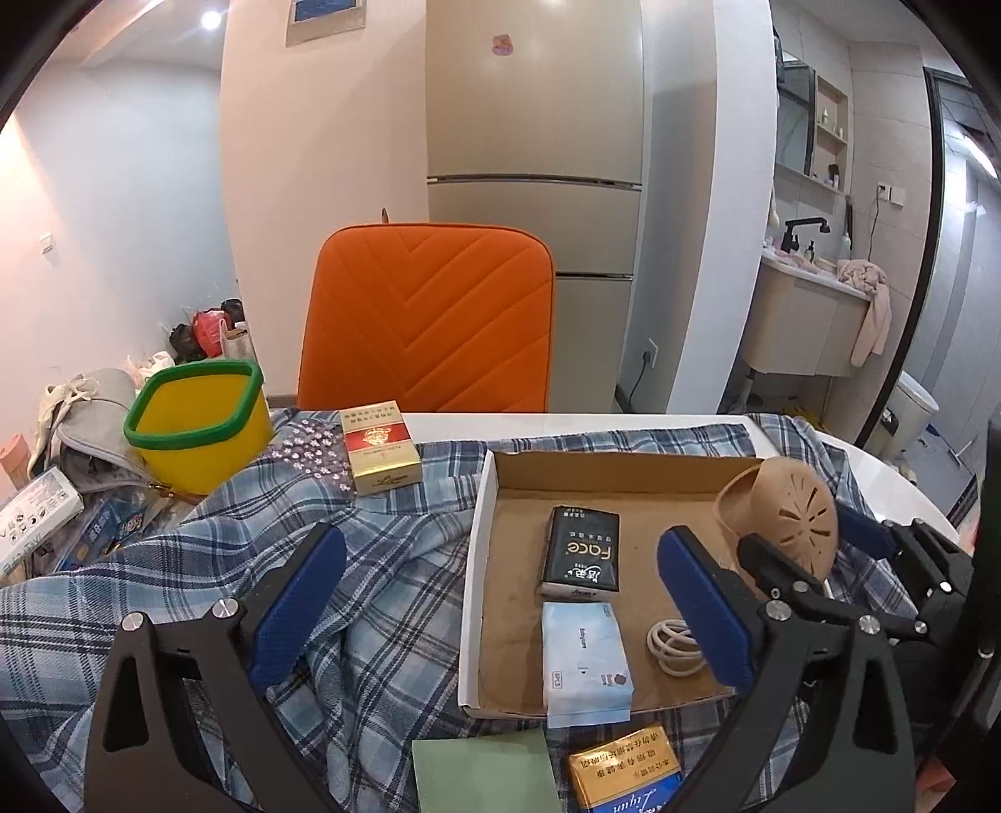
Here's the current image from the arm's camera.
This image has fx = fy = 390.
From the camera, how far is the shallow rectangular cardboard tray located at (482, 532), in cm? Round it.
Close to 23 cm.
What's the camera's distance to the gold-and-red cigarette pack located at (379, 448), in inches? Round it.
Approximately 12 in.
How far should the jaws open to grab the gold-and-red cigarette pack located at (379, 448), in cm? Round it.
roughly 5 cm
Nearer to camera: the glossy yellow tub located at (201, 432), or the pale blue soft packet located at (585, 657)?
The pale blue soft packet is closer.
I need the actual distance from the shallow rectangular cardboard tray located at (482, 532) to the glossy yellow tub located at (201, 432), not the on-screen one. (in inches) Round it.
Roughly 9 in.
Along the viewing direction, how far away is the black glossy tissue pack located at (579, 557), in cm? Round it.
Around 23 cm.
